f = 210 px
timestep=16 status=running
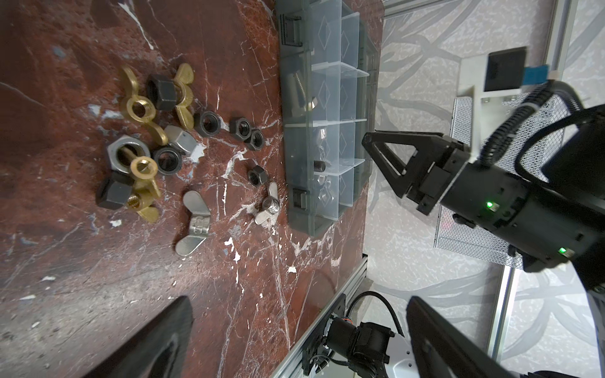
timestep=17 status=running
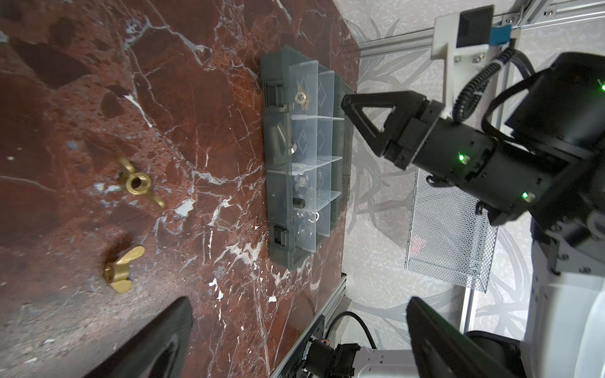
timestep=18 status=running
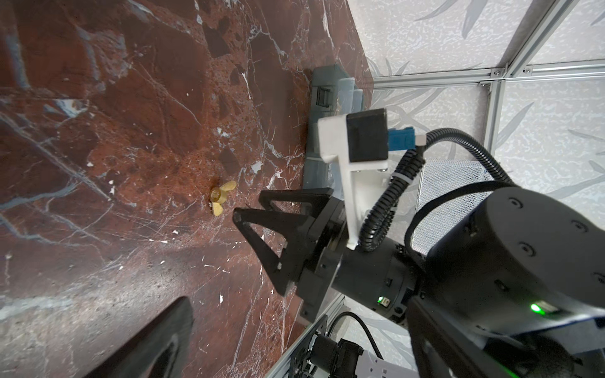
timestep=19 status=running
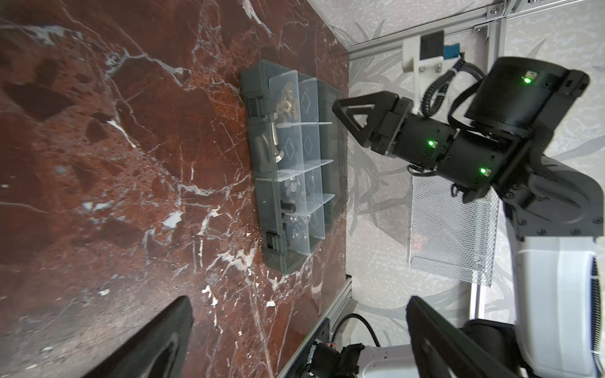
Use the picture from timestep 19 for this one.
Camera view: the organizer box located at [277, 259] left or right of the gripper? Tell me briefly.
For the organizer box located at [277, 259], it's left.
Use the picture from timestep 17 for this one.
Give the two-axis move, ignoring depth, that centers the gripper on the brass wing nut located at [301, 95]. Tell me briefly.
Correction is 0.1 cm to the right and 6.1 cm up.
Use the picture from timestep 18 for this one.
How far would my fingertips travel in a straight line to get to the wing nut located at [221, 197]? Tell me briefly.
About 15.3 cm from the wing nut located at [221, 197].
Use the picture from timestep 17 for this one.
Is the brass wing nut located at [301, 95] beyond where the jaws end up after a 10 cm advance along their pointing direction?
yes
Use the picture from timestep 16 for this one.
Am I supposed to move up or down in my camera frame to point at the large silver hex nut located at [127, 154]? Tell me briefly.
In the picture, up.
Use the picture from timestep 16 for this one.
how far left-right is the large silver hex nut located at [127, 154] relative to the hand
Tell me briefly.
11.5 cm to the left, roughly.
